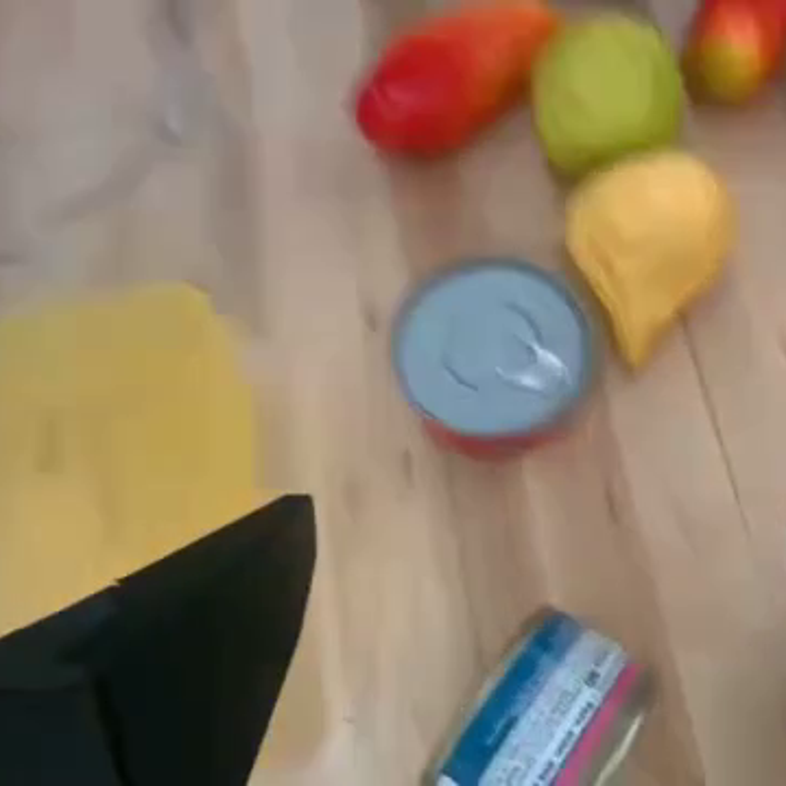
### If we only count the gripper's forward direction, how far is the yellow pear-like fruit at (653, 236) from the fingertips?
20.9 centimetres

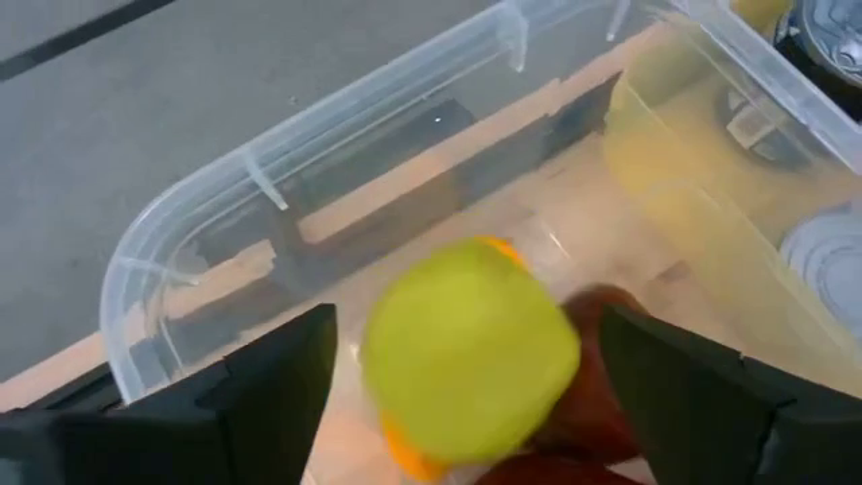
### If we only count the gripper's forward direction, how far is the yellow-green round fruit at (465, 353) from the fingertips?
6.8 centimetres

